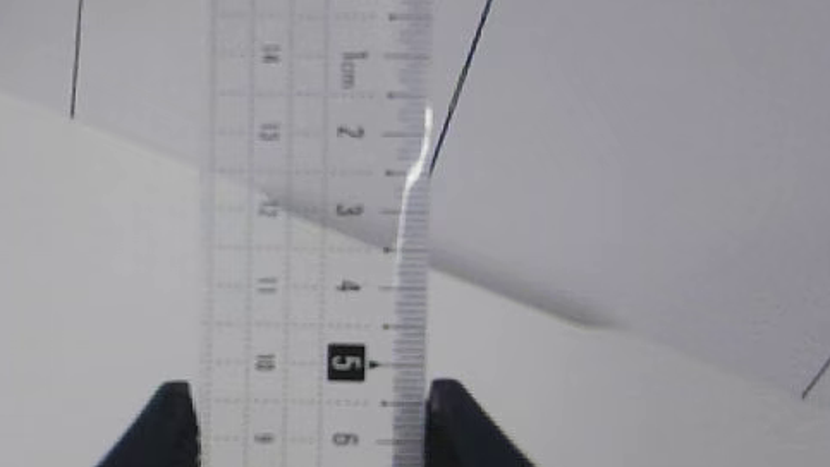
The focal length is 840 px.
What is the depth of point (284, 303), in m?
0.111
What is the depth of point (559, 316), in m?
0.838
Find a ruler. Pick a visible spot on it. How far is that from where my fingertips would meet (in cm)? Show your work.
Where the fingertips would meet: pixel (303, 404), depth ≈ 12.1 cm
Ruler: pixel (315, 184), depth ≈ 11.1 cm
Ahead = object depth - fingertip depth = 11.1 - 12.1 = -1.0 cm
Right of the fingertips ≈ 0.2 cm
Down from the fingertips ≈ -3.1 cm
Distance = √(ahead² + right² + down²) = √((-1.0)² + 0.2² + (-3.1)²) = 3.3 cm
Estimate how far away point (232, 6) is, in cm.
11.2
